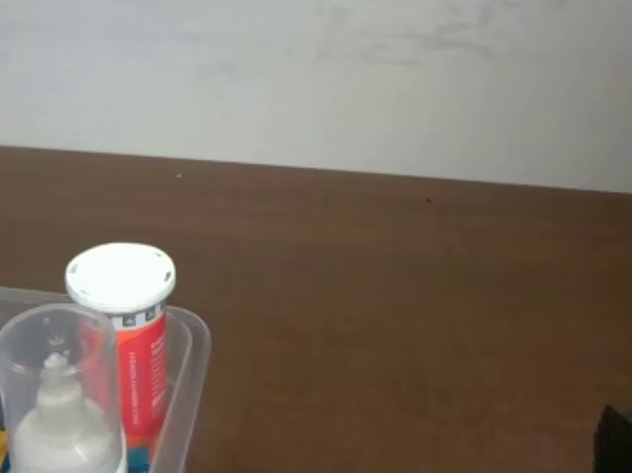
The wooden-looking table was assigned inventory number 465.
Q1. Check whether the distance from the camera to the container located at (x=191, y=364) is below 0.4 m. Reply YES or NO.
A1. YES

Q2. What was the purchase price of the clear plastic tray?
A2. The price of the tray cannot be determined from the photo.

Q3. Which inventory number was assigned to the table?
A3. Inventory number 465.

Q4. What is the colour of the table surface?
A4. The table surface is brown.

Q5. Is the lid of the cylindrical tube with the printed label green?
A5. No, the lid is white.

